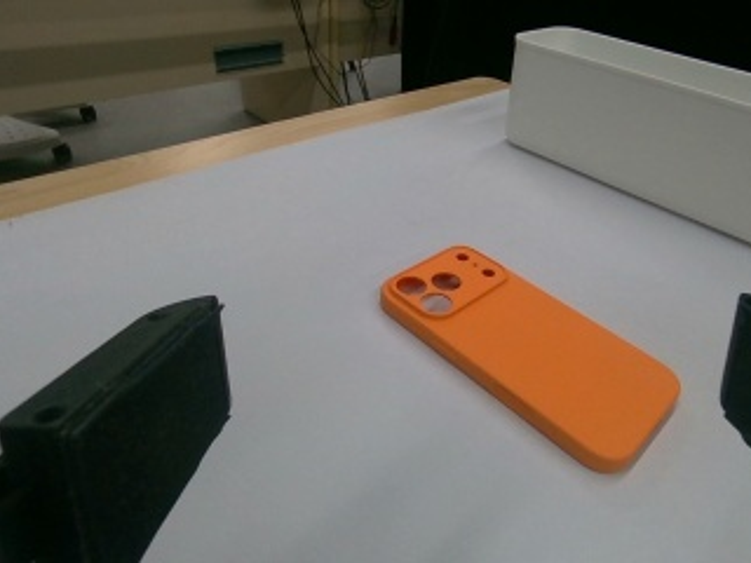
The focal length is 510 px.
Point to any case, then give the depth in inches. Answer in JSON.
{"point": [526, 353], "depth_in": 10.0}

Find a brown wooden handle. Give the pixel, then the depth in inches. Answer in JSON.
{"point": null, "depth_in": null}

